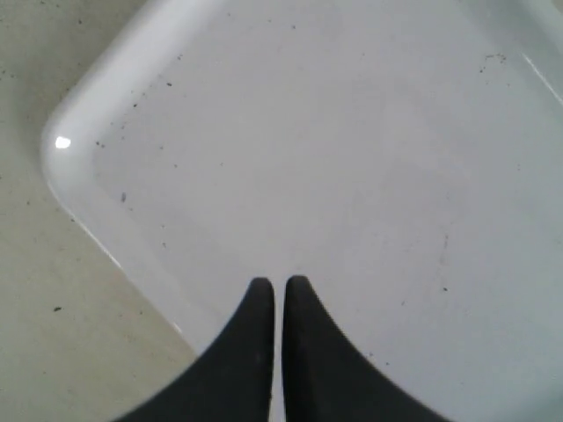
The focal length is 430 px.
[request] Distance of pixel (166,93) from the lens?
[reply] I'd estimate 7.4 in.
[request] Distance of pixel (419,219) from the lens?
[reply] I'd estimate 7.0 in.
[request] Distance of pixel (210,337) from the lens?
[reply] I'd estimate 8.3 in.
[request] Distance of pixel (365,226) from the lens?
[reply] I'd estimate 7.2 in.
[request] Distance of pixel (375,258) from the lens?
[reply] I'd estimate 7.3 in.
